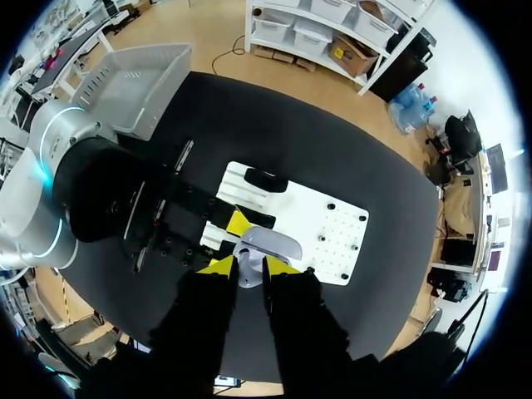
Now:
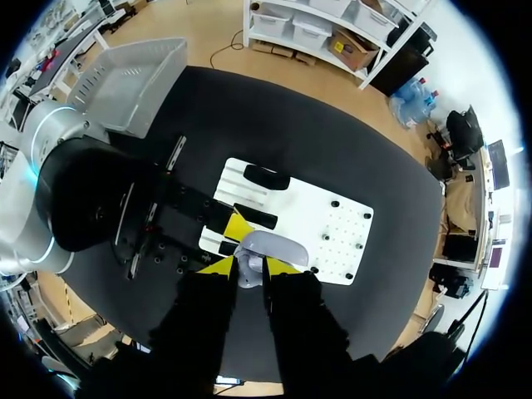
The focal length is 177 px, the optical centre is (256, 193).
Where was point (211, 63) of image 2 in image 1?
[213, 68]
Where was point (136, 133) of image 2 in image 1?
[142, 135]
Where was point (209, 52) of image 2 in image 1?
[211, 57]
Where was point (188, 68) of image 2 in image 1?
[191, 74]
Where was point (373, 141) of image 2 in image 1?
[369, 147]
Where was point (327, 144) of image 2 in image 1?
[324, 149]
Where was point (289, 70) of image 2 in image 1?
[290, 76]
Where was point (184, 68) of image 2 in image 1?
[188, 74]
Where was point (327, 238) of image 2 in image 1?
[323, 239]
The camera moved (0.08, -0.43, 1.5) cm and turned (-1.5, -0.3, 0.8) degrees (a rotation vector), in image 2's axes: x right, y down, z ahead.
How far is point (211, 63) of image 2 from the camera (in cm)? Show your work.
Same point in image 1: (213, 68)
Lens distortion: too large to triangulate
Depth by eye ≈ 114.8 cm
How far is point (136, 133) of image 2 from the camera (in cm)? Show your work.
Same point in image 1: (142, 135)
Lens distortion: too large to triangulate
Depth by eye ≈ 25.1 cm
